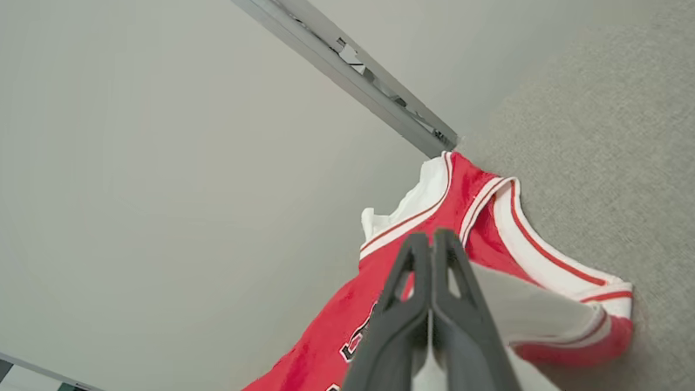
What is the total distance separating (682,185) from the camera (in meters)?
0.195

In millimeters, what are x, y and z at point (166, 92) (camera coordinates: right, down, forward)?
(-292, -168, 771)

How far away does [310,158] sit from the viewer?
81.7 centimetres

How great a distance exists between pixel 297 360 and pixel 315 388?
0.159ft

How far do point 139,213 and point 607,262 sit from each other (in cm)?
87.0

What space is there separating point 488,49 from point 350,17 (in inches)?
9.03

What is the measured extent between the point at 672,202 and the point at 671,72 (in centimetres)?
10.7

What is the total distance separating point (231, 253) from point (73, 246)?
302 mm

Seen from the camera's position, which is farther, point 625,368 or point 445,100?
point 445,100

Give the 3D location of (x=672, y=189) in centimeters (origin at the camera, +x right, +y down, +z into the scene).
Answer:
(16.8, -0.3, 19.8)

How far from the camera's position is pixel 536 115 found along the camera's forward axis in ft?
1.166

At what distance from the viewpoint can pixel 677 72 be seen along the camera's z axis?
24.2 cm

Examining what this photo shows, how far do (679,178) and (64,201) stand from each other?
980mm

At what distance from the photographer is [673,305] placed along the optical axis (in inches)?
6.61

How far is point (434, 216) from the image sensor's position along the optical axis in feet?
1.239

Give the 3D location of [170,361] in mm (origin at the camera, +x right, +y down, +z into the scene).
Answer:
(-422, 403, 1113)

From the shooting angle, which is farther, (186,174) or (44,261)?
(44,261)

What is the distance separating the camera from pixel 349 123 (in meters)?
0.778

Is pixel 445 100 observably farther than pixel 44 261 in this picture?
No

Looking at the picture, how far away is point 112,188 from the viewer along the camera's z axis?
2.862 ft

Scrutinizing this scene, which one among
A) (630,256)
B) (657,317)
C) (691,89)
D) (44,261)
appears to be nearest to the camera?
(657,317)

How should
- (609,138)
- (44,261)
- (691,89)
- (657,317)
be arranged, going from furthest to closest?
(44,261) > (609,138) > (691,89) > (657,317)

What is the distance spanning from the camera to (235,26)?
27.94 inches
